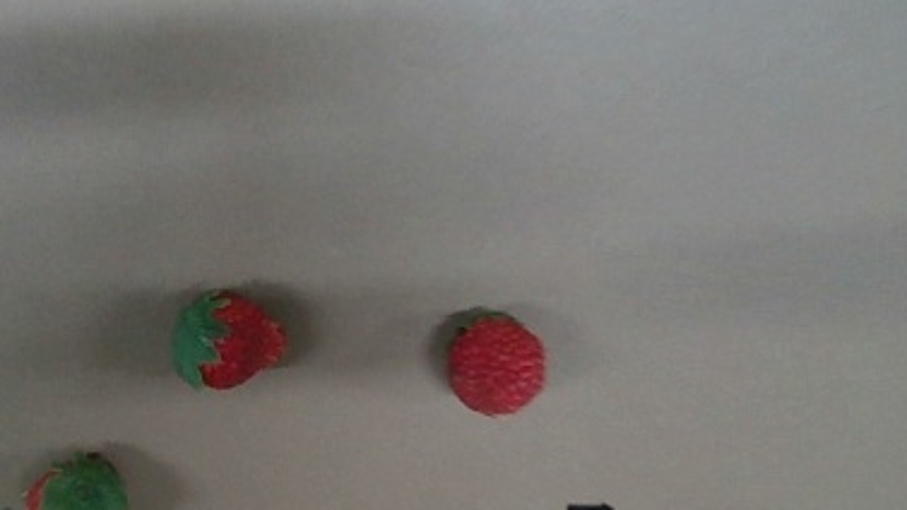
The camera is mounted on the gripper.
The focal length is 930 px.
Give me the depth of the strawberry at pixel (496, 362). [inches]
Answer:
Approximately 11.4 in.
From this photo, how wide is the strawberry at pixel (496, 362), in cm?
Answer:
Approximately 3.0 cm.
